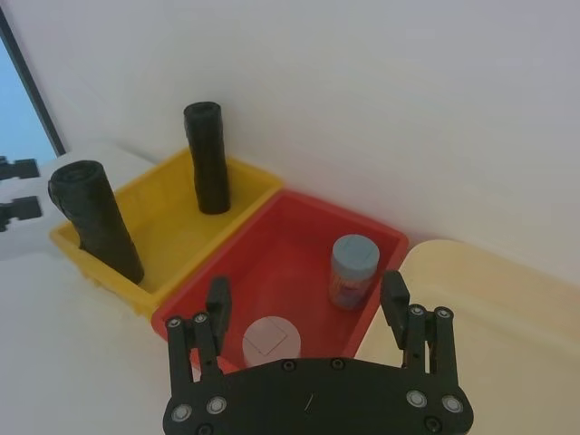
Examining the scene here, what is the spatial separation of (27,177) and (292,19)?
30.3 centimetres

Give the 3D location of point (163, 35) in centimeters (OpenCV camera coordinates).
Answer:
(-16.6, -23.5, 45.7)

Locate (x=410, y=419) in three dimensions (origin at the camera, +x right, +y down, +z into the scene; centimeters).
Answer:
(3.3, 5.6, 9.8)

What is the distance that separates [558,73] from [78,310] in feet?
1.701

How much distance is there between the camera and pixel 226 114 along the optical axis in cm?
48.3

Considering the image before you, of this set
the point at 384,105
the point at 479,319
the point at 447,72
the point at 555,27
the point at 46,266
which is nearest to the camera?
the point at 555,27

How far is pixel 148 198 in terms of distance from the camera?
49.6 centimetres

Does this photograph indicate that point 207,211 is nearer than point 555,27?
No

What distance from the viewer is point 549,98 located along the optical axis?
28.8 cm

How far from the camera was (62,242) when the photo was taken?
1.265ft

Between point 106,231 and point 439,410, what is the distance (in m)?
0.361

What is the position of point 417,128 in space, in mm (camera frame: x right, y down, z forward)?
(127, -90, 359)

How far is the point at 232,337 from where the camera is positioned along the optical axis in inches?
15.20

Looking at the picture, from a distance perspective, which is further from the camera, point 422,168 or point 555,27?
point 422,168

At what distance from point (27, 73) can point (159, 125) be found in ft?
1.187

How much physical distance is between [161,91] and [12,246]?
0.294 metres

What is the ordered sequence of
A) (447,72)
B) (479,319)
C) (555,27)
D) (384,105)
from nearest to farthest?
(555,27)
(447,72)
(384,105)
(479,319)

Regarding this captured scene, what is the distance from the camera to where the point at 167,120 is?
1.818ft

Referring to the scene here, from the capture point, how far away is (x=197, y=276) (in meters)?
0.362

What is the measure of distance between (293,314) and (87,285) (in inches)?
9.85

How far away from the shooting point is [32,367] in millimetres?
359

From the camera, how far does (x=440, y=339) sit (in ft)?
0.457

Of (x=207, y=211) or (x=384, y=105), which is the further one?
(x=207, y=211)
